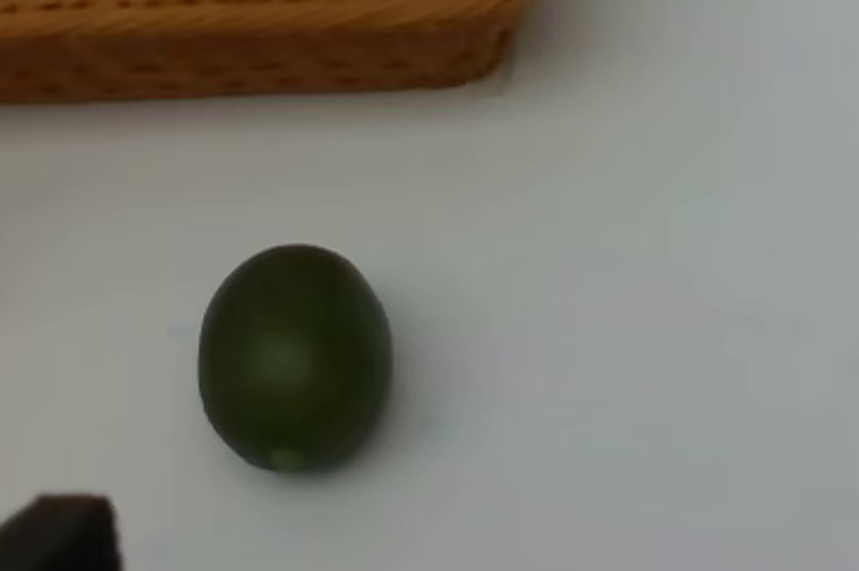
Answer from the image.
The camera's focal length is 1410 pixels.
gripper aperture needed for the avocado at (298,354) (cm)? 5.7 cm
